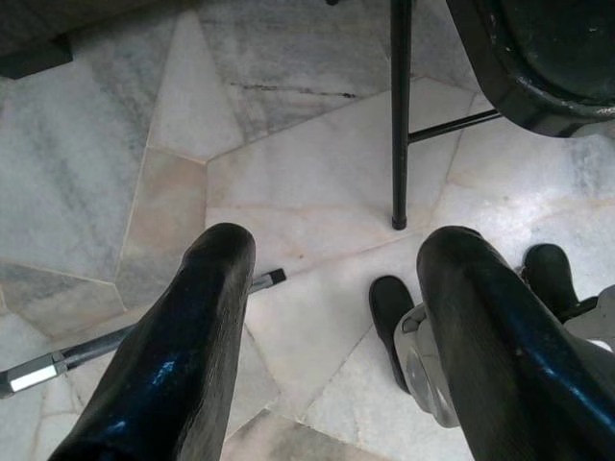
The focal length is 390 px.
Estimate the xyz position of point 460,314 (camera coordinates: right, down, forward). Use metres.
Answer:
(0.031, 0.016, 0.078)

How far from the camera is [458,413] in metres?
0.08

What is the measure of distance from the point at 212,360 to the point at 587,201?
0.68 metres

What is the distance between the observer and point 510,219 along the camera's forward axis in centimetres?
58.3

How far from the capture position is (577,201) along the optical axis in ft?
1.91

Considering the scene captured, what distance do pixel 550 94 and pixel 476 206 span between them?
0.45 m

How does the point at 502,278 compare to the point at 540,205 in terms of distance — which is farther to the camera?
the point at 540,205

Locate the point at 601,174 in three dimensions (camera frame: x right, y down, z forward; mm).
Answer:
(444, -90, 581)

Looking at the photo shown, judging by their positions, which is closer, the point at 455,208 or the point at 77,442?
the point at 77,442

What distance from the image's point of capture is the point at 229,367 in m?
0.08

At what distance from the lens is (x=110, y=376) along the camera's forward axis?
58 millimetres

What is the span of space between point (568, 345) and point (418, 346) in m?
0.30

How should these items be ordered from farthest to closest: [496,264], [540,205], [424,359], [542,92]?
1. [540,205]
2. [424,359]
3. [542,92]
4. [496,264]

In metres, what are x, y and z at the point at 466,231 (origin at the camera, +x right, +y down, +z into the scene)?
(0.038, 0.000, 0.093)

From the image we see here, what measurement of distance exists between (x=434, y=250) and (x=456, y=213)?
53.5 cm

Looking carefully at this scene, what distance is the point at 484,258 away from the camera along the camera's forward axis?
0.260 feet

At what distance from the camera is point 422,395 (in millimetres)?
348

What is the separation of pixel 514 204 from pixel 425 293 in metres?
0.56

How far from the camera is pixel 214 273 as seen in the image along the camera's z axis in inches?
2.86

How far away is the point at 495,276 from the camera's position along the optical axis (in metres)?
0.07

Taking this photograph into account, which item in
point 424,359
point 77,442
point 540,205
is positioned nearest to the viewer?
point 77,442

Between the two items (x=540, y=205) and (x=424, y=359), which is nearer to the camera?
(x=424, y=359)
